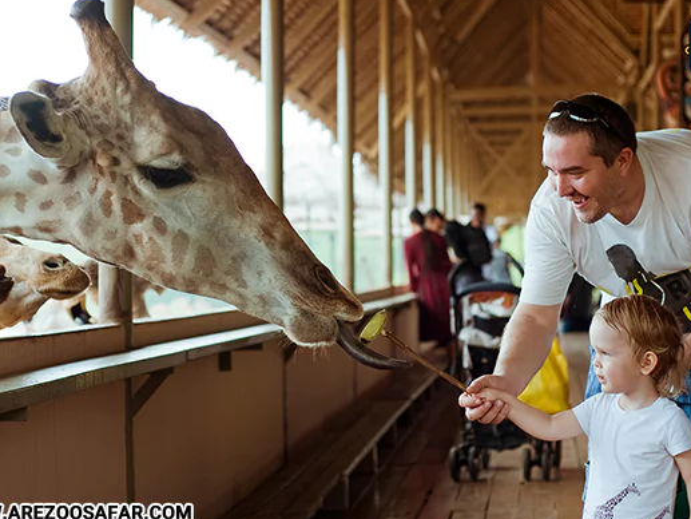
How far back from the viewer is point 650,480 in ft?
7.70

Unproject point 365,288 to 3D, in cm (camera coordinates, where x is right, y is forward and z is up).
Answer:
(18, 926, -25)

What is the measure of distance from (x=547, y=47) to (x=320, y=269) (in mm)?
22565

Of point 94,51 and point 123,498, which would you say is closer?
point 94,51

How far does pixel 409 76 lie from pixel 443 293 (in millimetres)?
2879

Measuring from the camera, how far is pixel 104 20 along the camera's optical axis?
2057mm

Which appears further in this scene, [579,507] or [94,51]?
[579,507]

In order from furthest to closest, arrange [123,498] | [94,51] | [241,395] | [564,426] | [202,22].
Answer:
[202,22] → [241,395] → [123,498] → [564,426] → [94,51]

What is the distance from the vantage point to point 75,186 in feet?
6.92

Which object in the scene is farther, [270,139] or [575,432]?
[270,139]

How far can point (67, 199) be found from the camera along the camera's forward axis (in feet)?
6.92

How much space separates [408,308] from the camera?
9.99 meters

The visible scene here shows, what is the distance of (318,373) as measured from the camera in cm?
605

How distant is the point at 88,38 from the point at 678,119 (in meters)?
6.62

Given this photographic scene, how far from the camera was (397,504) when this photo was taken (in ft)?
16.7

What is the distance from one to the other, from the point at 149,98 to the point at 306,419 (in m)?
3.85

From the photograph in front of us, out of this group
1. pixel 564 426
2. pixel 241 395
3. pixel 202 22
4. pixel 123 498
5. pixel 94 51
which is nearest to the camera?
pixel 94 51

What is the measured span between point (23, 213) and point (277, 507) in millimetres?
2293

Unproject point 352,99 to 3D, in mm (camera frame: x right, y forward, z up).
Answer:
(49, 7692, 1158)

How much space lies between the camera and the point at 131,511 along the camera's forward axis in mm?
3370

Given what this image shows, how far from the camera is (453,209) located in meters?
18.7

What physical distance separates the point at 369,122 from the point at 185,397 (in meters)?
13.5

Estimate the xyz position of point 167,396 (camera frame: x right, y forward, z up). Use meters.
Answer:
(-0.63, 3.79, -0.49)
